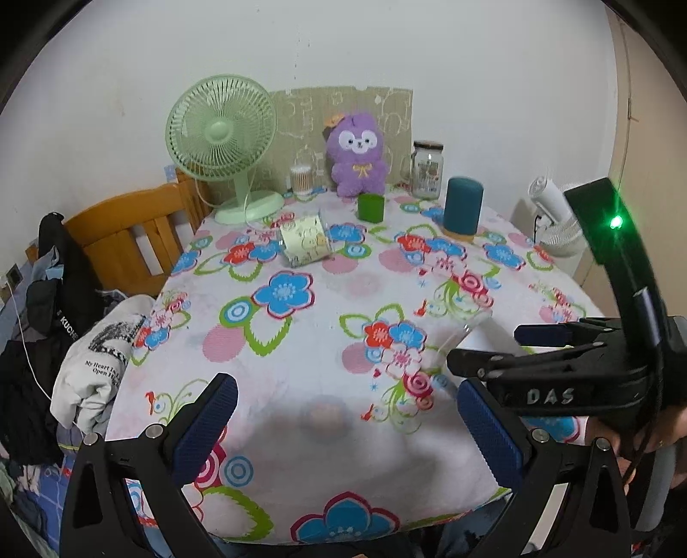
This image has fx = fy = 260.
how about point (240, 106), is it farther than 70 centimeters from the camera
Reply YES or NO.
NO.
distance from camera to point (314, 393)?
Roughly 23.2 centimeters.
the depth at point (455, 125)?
Roughly 59.1 centimeters.
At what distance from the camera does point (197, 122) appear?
Roughly 33.5 centimeters.
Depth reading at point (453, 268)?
Roughly 37.1 centimeters.
